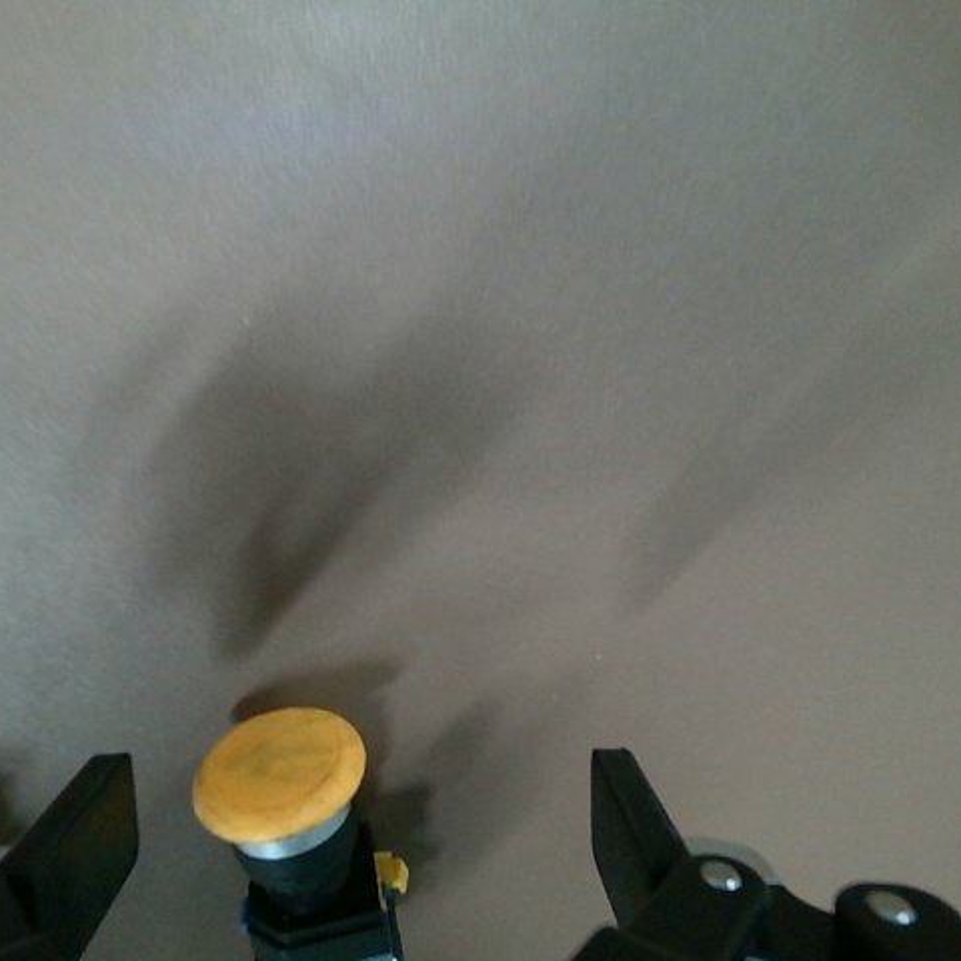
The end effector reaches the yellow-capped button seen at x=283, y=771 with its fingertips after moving 2cm to the left, 1cm down and 1cm forward.
